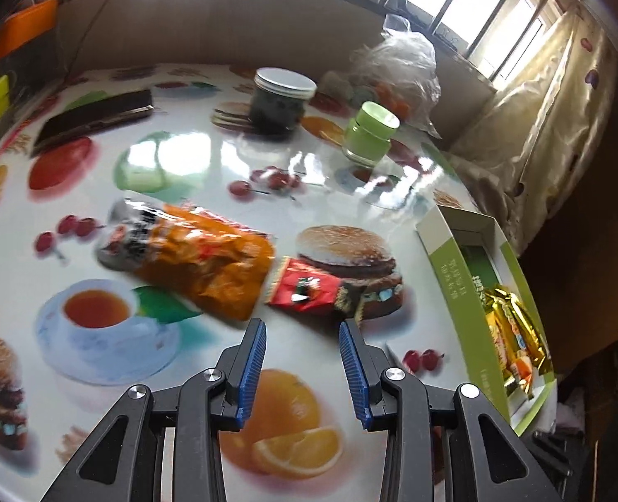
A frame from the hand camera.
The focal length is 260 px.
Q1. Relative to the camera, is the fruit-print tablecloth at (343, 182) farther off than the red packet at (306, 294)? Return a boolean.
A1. True

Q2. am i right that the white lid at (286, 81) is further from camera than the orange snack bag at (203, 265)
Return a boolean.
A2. True

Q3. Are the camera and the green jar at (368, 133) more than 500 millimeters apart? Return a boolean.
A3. False

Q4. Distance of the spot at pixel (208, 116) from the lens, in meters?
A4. 0.25 meters.

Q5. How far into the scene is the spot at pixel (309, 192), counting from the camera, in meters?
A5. 0.23 meters.

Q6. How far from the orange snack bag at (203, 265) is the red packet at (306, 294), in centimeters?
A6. 6 centimeters.

